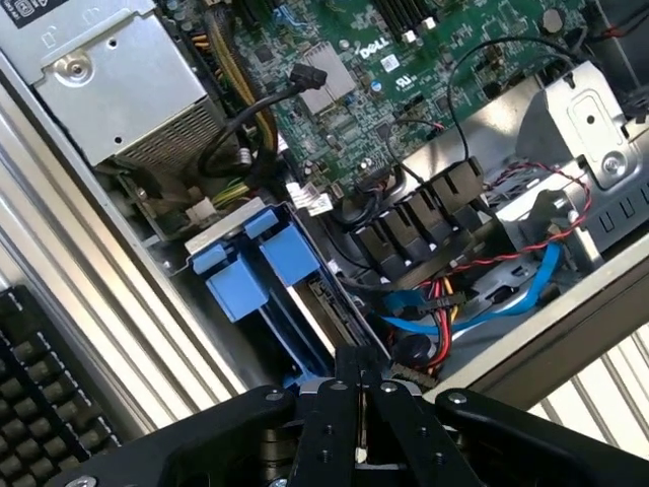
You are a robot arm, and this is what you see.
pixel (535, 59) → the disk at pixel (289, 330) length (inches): 12.8
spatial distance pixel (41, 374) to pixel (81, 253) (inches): 4.0
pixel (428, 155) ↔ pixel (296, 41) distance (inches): 5.9
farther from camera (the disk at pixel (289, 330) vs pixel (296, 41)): pixel (296, 41)
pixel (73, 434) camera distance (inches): 12.6
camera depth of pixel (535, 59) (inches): 14.0
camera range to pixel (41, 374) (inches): 12.3
